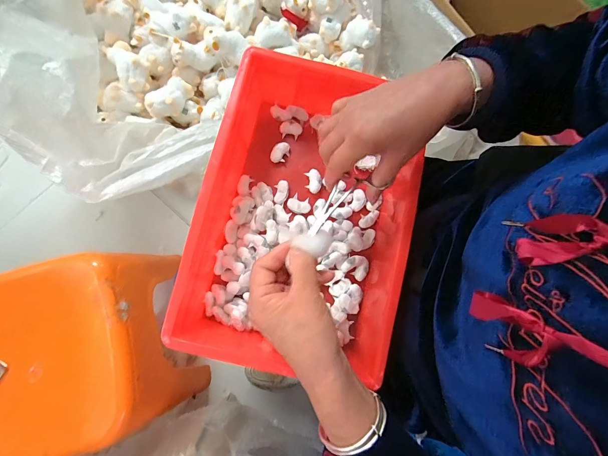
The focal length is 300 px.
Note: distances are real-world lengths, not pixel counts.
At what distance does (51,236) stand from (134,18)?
627 millimetres

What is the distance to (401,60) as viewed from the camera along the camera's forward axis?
854 mm

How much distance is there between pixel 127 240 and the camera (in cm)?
90.9

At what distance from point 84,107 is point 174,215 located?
13.84 inches

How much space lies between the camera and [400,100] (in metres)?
0.263

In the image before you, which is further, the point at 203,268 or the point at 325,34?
the point at 325,34

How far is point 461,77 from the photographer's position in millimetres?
259

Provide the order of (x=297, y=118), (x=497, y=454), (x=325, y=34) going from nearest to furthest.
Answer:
(x=497, y=454)
(x=297, y=118)
(x=325, y=34)

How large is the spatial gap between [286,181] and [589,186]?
0.319m

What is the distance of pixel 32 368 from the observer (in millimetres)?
516

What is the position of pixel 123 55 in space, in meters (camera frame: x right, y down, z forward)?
(-0.436, -0.415, 0.715)

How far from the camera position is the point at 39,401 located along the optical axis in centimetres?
49.6

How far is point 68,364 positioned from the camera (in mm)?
523

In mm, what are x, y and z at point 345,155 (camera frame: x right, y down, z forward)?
(40, -70, 286)

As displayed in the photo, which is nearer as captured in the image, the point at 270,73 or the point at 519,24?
the point at 270,73

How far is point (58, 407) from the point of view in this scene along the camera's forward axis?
1.620 ft

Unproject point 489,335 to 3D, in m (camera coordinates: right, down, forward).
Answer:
(0.152, 0.088, 0.243)

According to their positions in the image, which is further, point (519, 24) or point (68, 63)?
point (519, 24)

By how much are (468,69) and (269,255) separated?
246 mm

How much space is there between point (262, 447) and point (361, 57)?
93.1 centimetres

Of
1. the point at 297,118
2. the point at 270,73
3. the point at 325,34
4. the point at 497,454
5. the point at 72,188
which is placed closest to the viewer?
the point at 497,454

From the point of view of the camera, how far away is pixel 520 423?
0.679ft

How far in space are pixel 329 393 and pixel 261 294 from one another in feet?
0.331
